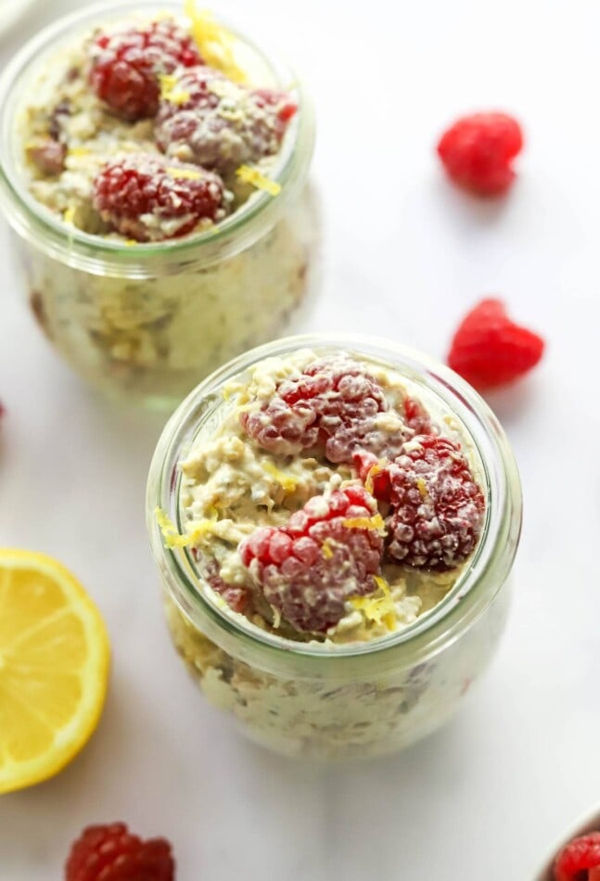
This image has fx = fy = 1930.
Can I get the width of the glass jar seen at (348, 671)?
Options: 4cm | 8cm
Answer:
8cm
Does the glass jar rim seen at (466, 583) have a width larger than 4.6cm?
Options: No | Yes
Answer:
Yes
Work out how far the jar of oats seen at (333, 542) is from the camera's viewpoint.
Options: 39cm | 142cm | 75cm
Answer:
39cm
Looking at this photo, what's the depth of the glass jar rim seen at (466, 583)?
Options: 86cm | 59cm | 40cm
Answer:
40cm
